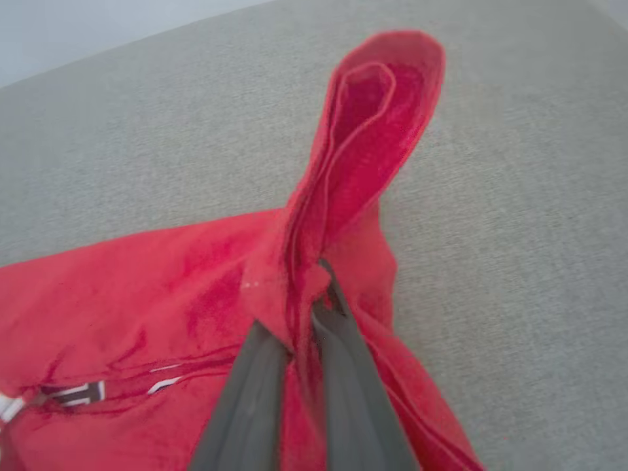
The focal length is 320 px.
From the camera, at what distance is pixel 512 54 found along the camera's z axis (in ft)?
0.762

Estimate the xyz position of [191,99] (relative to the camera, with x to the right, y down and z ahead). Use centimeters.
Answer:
(-9.4, -10.5, 25.2)

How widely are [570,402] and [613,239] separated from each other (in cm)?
8.7

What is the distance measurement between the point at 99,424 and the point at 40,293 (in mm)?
85

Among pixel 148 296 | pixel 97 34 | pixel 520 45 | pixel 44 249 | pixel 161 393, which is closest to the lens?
pixel 161 393

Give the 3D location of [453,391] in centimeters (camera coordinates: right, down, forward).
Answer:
(6.4, 7.1, 13.9)

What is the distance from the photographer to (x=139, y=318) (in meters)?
0.161

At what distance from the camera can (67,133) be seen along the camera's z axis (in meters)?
0.257

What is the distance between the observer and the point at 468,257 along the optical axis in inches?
6.41

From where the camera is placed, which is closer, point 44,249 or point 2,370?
point 2,370

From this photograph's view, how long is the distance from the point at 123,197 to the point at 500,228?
0.229 meters

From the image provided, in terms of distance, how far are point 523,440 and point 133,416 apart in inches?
6.92

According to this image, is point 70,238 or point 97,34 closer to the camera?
point 70,238

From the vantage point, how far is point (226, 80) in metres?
0.256

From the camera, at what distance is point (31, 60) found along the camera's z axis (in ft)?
1.532

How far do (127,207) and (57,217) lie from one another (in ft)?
0.172

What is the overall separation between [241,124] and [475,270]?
6.96 inches

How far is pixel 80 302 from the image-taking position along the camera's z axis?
0.553 feet

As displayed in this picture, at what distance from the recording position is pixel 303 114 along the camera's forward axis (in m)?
0.224

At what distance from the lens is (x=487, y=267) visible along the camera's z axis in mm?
159

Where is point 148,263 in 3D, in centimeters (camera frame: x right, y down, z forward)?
(-9.3, 1.6, 17.8)

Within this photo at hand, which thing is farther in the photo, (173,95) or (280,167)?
(173,95)

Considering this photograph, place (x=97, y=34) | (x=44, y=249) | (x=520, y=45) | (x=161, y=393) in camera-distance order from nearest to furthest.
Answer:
(x=161, y=393), (x=44, y=249), (x=520, y=45), (x=97, y=34)
